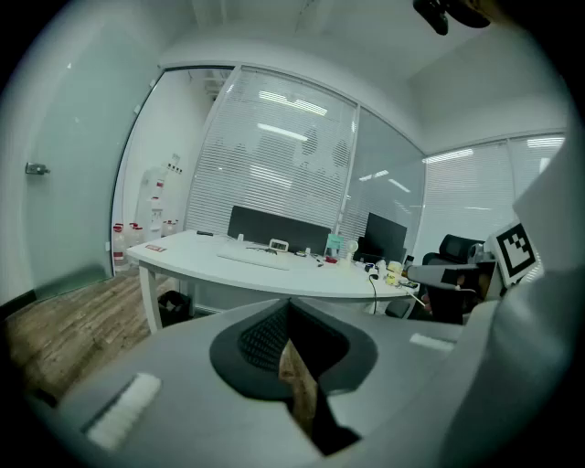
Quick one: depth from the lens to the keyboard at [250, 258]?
about 66.0 cm
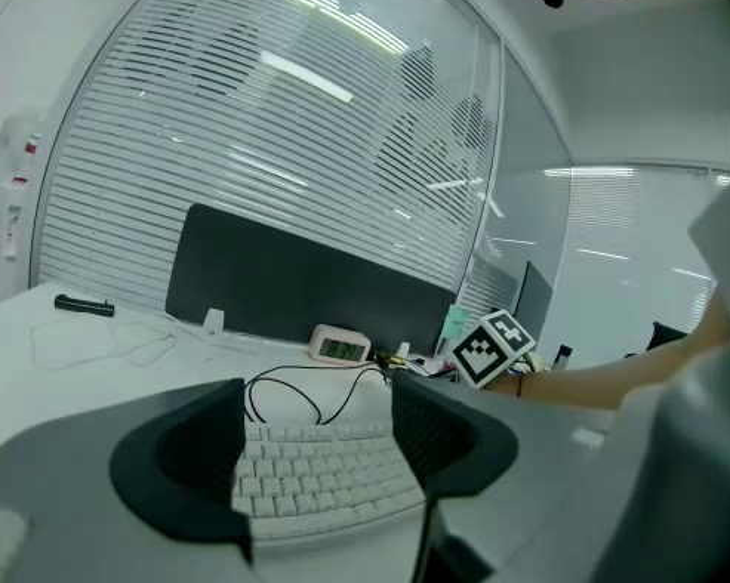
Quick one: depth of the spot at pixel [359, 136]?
about 51.1 cm
